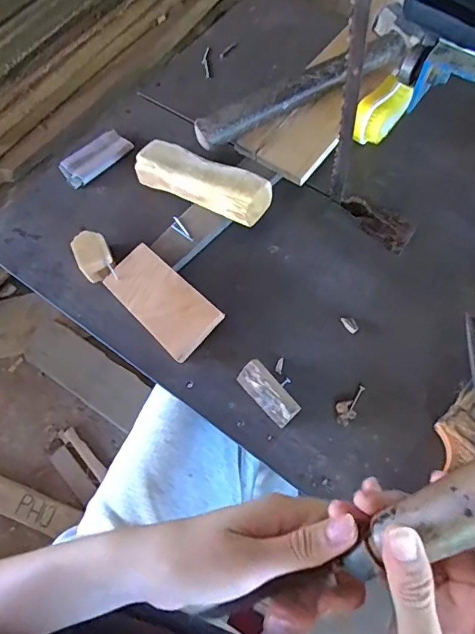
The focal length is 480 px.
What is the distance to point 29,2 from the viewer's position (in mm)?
1310

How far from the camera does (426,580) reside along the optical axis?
214 millimetres

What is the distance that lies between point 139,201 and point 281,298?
23.1 cm

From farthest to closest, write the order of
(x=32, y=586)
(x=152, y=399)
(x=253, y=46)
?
(x=253, y=46) → (x=152, y=399) → (x=32, y=586)

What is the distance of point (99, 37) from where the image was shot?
1.412 meters

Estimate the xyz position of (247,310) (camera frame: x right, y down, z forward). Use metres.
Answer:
(0.012, -0.007, 0.550)

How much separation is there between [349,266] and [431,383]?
16.5 cm

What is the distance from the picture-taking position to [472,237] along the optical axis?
58.6cm

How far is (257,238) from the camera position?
1.916ft

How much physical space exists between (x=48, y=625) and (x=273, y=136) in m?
0.565

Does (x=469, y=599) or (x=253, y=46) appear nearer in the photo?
(x=469, y=599)

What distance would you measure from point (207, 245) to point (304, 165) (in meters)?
0.160

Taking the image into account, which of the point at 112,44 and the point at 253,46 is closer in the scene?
the point at 253,46

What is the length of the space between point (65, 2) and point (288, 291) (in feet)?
4.242

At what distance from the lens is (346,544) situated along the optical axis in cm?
24.5

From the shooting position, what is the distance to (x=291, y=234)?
0.592 m

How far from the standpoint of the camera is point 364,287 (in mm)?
563

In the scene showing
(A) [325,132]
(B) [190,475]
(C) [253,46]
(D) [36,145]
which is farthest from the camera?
(D) [36,145]

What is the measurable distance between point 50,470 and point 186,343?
880 mm

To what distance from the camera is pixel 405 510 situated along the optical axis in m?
0.231

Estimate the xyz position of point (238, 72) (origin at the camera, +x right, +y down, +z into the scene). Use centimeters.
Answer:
(0.1, -37.8, 73.7)

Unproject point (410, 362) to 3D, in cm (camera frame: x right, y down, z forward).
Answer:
(18.8, 5.0, 51.8)

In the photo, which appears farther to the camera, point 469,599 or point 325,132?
point 325,132
